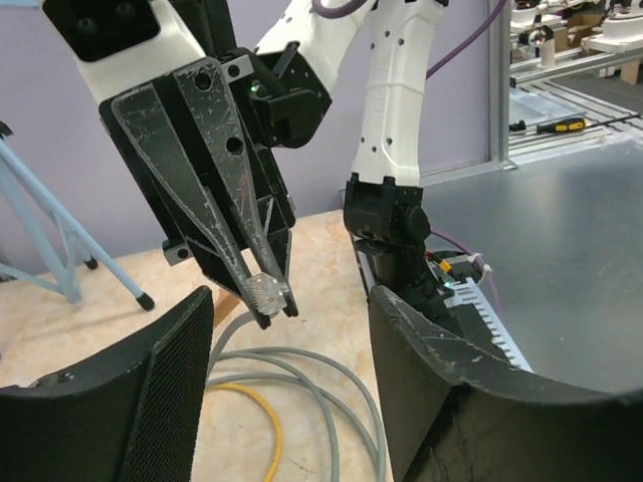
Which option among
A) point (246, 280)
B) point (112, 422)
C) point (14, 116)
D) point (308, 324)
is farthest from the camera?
point (14, 116)

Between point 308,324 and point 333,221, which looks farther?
point 333,221

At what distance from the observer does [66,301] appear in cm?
70.7

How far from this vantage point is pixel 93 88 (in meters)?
0.193

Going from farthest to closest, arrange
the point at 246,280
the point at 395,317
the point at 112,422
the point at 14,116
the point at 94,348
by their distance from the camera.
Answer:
the point at 14,116
the point at 94,348
the point at 246,280
the point at 395,317
the point at 112,422

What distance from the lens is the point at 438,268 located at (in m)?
0.587

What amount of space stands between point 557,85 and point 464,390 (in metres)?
1.258

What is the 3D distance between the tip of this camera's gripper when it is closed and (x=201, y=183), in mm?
79

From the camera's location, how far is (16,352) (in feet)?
1.995

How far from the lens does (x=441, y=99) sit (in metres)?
0.773

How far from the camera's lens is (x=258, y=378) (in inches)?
19.06

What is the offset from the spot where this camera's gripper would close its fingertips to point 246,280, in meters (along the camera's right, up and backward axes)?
(-0.021, 0.003, -0.029)

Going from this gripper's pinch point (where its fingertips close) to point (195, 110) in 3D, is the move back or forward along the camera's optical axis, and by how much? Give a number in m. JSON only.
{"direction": "forward", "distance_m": 0.043}

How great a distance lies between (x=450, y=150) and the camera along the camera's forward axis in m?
0.821

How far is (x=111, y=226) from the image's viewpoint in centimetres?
83.8

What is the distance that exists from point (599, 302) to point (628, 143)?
44.4 cm

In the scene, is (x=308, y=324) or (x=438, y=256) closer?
(x=308, y=324)

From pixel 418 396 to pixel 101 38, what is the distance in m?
0.193

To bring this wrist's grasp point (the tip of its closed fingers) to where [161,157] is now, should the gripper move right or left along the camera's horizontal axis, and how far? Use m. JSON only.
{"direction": "left", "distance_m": 0.062}

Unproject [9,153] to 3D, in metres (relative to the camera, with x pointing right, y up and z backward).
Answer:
(-0.402, 0.113, -0.527)

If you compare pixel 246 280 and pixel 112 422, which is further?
pixel 246 280

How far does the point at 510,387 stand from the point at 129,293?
0.715m

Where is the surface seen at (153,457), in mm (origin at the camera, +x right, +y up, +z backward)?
(-32, -42, -81)

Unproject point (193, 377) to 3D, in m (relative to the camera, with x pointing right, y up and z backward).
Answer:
(-0.034, -0.036, -0.114)

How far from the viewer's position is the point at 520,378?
3.00 inches

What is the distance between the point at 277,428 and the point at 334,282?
0.236 metres

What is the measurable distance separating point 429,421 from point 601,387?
15.71 inches
